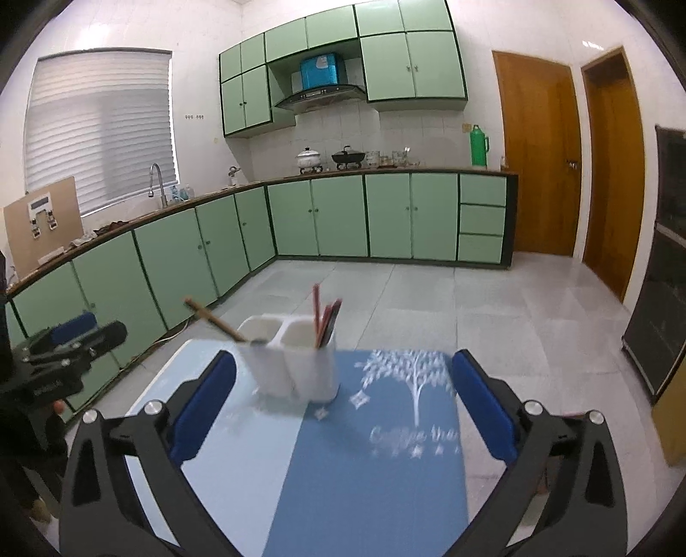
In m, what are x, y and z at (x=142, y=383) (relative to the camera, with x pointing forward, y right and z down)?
(1.041, -1.099, 0.563)

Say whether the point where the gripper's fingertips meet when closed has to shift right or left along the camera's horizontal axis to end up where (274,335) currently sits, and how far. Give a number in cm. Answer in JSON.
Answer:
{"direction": "left", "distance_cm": 10.5}

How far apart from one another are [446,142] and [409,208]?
836mm

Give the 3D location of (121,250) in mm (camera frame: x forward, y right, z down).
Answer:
(1066, -1235, -168)

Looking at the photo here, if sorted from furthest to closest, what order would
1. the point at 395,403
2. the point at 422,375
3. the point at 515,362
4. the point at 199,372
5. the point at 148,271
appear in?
the point at 148,271
the point at 515,362
the point at 199,372
the point at 422,375
the point at 395,403

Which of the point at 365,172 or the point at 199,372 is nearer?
the point at 199,372

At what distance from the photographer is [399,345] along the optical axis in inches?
49.36

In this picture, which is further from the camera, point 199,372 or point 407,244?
point 407,244

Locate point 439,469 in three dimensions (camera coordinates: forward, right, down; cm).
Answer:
(25.6, 12.3, 24.3)

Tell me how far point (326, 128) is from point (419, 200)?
1.290m

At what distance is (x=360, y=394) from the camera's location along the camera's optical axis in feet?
1.303

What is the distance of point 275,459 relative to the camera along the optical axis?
294 mm

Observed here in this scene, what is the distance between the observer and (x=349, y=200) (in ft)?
6.775

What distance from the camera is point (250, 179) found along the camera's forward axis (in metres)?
2.785

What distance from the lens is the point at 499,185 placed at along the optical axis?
62.56 inches

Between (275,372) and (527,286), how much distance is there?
188.3 cm

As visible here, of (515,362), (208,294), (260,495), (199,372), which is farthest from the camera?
(208,294)

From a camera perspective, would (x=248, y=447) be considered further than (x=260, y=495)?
Yes

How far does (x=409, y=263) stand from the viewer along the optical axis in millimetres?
2140

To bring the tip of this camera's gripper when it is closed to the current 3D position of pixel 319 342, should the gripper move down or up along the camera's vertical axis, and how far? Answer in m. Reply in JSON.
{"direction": "down", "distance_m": 0.041}

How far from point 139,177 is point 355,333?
79.62 inches

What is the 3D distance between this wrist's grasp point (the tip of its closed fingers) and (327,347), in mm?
221

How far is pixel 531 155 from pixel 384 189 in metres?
1.501

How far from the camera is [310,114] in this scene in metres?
2.321

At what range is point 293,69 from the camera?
201.1cm

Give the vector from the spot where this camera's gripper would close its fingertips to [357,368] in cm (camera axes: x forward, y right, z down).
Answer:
(32.4, 2.3, 12.1)

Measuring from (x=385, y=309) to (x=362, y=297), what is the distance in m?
0.211
